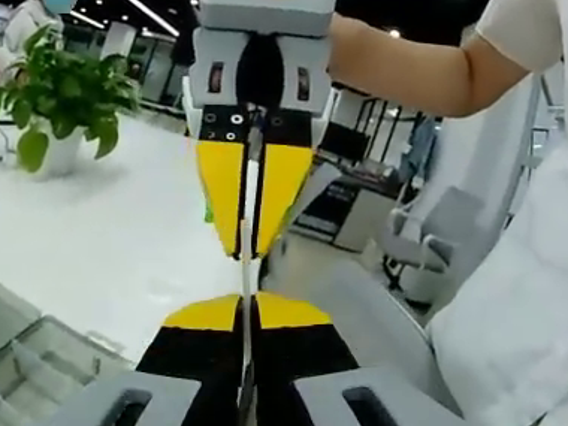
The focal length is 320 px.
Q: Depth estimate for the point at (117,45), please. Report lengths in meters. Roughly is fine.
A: about 4.09 meters
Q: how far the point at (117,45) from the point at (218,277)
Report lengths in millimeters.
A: about 5241 millimeters
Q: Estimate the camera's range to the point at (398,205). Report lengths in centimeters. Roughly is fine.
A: about 282 centimeters
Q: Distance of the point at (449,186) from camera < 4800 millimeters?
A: yes
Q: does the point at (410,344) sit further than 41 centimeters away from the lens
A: no
